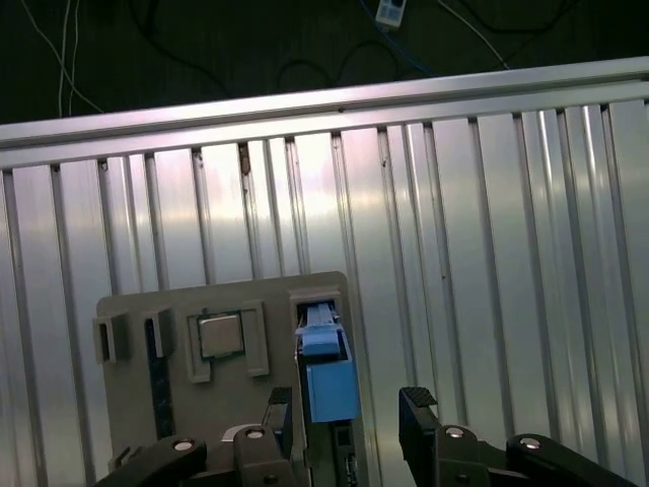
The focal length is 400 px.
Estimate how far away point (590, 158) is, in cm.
35.2
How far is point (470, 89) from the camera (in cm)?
34.5
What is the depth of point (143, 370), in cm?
32.9
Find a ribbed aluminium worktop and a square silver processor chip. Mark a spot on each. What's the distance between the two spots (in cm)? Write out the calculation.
Ribbed aluminium worktop: at (487, 255), depth ≈ 34.9 cm
Square silver processor chip: at (221, 336), depth ≈ 32.1 cm
Offset in the image plane ≈ 23.3 cm
Depth offset = 34.9 - 32.1 = 2.8 cm
Straight-line distance = √(offset in the image plane² + depth offset²) = √(23.3² + 2.8²) = 23.5 cm
